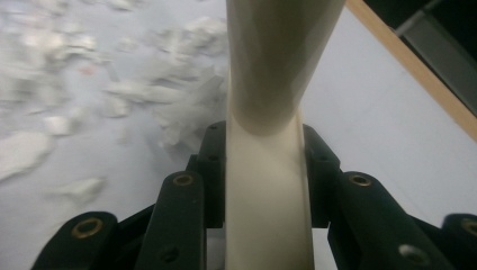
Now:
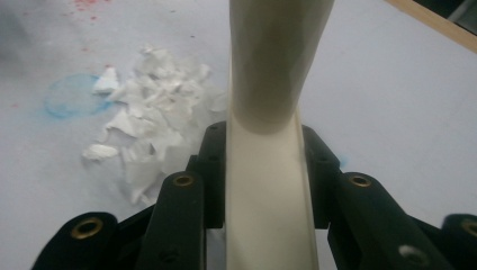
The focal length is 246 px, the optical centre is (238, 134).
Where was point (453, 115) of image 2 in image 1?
[359, 121]
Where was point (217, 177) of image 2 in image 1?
on the gripper
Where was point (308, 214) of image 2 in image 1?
moved
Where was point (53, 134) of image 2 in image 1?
out of view
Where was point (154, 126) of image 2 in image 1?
moved
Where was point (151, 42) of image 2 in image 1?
out of view
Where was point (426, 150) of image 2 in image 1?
hidden
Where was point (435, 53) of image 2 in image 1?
[360, 52]
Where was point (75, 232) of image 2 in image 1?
on the gripper
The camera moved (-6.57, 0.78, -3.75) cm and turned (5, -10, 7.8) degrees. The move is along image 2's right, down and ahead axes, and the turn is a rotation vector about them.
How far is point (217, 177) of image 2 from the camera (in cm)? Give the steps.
Match in image 1: it moves with the camera, so can't triangulate
Depth: about 7.9 cm
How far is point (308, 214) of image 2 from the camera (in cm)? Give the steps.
Match in image 1: it moved, so can't triangulate
Depth: about 7.5 cm
